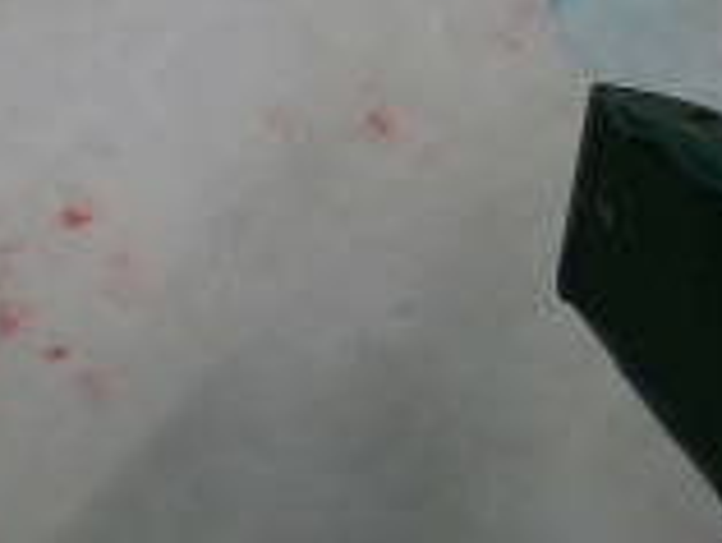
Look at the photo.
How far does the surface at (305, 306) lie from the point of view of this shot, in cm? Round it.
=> 13 cm
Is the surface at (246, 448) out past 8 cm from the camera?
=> yep
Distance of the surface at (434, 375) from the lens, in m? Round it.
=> 0.13 m
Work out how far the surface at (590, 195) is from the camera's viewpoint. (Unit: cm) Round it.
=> 10 cm
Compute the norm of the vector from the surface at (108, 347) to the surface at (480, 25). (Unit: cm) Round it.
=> 7 cm
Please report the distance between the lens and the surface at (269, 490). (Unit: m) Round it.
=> 0.12 m
